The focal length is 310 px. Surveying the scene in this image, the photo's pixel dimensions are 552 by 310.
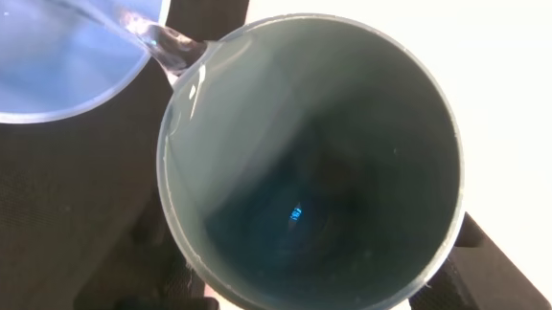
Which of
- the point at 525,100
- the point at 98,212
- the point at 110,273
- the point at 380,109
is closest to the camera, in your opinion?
the point at 110,273

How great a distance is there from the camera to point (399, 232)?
3.51 inches

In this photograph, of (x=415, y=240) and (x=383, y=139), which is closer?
(x=415, y=240)

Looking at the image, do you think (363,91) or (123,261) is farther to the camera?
(363,91)

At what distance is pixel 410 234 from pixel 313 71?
2.12 inches

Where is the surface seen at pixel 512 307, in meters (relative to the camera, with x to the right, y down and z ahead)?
(0.050, 0.032, 0.065)

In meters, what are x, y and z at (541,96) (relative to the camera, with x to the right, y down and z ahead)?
(0.300, -0.066, 0.354)

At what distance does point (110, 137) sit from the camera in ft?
0.725

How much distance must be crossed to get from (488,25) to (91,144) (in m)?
0.417

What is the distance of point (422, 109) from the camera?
0.080 m

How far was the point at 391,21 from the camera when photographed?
34.9 cm

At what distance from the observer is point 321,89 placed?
101mm

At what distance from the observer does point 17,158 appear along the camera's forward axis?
0.581 feet

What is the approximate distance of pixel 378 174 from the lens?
0.357 feet

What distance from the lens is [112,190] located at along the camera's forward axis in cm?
23.0

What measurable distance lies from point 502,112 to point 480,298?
364 millimetres

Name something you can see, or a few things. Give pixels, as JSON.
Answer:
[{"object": "light blue cup", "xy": [53, 53]}]

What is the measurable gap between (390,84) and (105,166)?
8.31 inches
